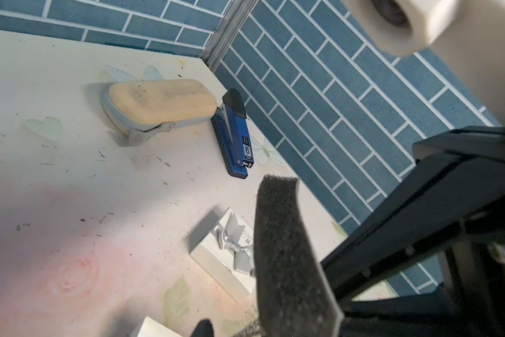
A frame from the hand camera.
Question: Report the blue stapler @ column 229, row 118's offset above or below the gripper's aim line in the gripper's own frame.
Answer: 8.8cm down

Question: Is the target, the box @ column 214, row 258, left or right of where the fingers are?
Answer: left

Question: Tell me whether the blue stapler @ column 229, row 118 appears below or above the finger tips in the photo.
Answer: above

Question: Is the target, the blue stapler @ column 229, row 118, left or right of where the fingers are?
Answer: left

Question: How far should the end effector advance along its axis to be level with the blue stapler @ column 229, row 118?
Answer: approx. 40.3cm

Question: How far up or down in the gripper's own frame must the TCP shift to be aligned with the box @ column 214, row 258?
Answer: 14.6cm down

